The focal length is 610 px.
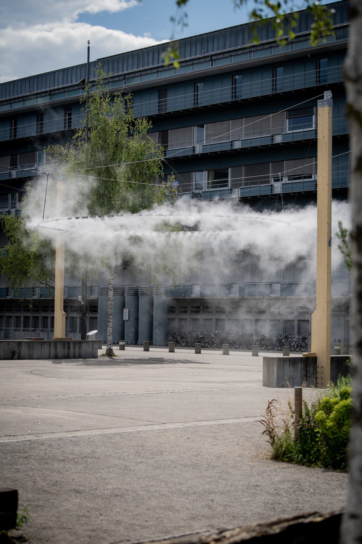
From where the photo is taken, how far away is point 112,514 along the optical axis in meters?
5.16

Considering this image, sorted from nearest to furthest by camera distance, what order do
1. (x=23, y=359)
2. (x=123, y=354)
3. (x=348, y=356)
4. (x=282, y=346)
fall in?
(x=348, y=356) < (x=23, y=359) < (x=123, y=354) < (x=282, y=346)

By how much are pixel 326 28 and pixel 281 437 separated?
17.4 ft

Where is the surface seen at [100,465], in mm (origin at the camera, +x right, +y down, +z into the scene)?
(-932, 2239, 7062)

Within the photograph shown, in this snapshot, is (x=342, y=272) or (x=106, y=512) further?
(x=342, y=272)

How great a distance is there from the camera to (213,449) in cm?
801

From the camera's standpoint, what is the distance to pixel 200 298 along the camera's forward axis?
1784 inches

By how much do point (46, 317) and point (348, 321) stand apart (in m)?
26.9

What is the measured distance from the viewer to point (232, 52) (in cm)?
4378

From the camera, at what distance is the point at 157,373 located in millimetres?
21297

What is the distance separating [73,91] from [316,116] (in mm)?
22757

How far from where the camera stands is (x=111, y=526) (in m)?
4.86

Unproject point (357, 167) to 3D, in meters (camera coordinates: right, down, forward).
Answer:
(0.64, -0.38, 2.20)

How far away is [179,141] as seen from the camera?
47125 millimetres

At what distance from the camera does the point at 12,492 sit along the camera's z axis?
4.35m

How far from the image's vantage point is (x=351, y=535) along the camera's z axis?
2158 mm

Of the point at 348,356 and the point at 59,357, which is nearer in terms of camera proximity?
the point at 348,356

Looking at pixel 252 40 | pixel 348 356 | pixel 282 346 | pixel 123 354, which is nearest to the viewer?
pixel 252 40

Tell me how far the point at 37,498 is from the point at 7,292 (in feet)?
170

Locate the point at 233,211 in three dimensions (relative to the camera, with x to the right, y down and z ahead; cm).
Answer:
(373, -425, 4312)

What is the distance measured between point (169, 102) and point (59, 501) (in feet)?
147

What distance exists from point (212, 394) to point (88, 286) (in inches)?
1456

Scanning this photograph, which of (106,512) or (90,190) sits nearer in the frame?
(106,512)
